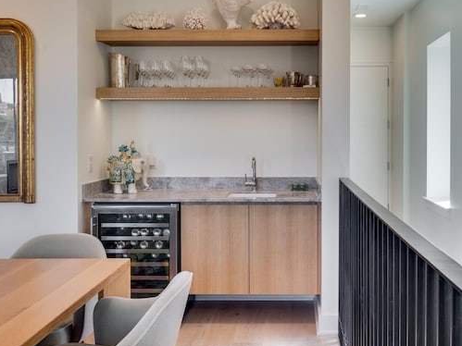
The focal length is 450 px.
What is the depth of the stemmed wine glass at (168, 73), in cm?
334.0
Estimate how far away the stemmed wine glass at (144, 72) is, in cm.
337.0
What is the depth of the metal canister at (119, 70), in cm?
334.6
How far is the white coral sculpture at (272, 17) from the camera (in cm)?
322.7
